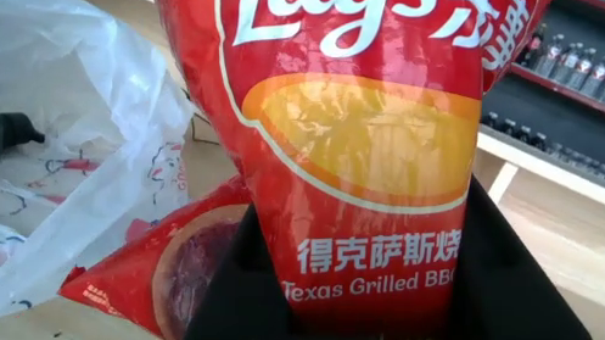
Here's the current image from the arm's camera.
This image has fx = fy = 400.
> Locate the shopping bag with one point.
(55, 152)
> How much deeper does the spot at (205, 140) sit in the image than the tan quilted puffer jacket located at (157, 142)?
I can't answer that: there isn't a tan quilted puffer jacket in the photo.
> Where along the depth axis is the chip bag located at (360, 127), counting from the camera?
Approximately 3 in.
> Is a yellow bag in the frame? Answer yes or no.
no
